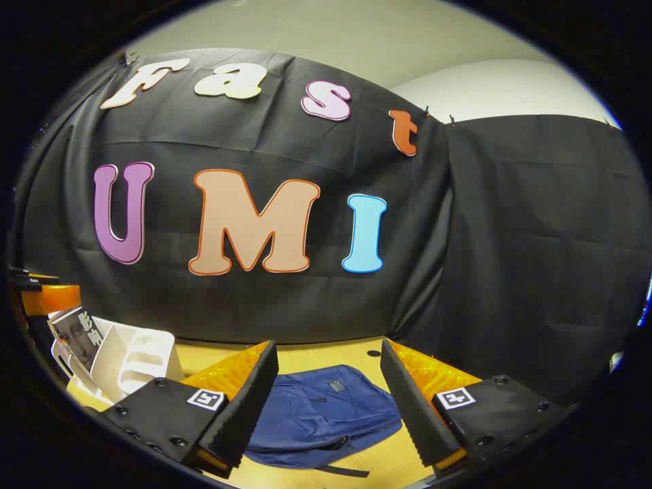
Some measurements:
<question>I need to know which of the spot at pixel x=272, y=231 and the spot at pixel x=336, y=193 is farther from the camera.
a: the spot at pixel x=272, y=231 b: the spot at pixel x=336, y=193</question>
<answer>b</answer>
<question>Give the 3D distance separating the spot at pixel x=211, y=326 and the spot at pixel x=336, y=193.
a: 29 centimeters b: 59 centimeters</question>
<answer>b</answer>
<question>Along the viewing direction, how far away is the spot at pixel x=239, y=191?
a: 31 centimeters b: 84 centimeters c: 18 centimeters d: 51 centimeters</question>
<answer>d</answer>
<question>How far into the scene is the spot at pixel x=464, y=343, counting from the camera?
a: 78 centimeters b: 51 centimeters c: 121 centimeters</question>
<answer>a</answer>
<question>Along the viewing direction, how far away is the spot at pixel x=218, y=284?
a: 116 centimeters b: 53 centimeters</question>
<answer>b</answer>
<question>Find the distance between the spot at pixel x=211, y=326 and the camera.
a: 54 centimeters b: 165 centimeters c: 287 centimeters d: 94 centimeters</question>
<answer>a</answer>
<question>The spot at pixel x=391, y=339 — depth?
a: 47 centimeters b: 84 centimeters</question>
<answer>b</answer>
